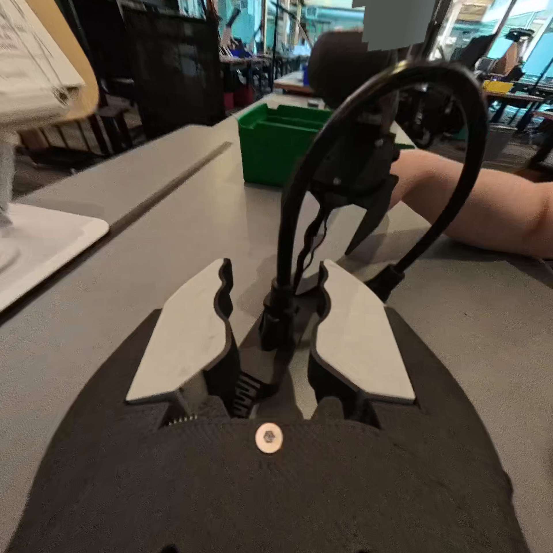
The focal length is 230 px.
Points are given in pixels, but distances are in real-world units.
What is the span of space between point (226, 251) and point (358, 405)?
24.9 centimetres

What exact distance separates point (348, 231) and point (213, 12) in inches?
220.59

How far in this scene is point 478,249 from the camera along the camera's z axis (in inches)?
13.63

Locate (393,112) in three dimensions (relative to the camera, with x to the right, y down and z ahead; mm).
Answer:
(89, -125, 176)

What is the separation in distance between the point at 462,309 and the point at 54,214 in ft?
1.677

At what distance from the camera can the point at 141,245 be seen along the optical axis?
281mm

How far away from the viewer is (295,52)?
4976mm

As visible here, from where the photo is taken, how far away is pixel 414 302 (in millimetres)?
256

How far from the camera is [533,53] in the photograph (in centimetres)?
420.8

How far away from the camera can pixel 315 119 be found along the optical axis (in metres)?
0.523

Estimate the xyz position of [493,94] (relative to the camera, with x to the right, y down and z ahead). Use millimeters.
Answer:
(2910, -2439, 3111)

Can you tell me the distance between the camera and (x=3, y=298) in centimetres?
20.4

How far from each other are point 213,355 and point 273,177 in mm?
412

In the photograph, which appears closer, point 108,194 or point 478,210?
point 478,210

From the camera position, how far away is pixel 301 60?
4.977 meters

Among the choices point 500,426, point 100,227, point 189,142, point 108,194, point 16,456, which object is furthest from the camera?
point 189,142

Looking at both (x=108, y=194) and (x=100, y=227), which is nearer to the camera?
(x=100, y=227)

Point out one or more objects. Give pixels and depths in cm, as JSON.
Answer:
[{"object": "clipboard", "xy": [44, 60], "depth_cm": 19.8}, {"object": "black plug", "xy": [276, 323], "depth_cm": 15.9}, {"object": "green bin", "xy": [278, 147], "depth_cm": 38.3}, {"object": "grey worktop", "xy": [149, 239], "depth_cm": 29.1}, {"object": "white stand", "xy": [44, 239], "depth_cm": 26.7}]
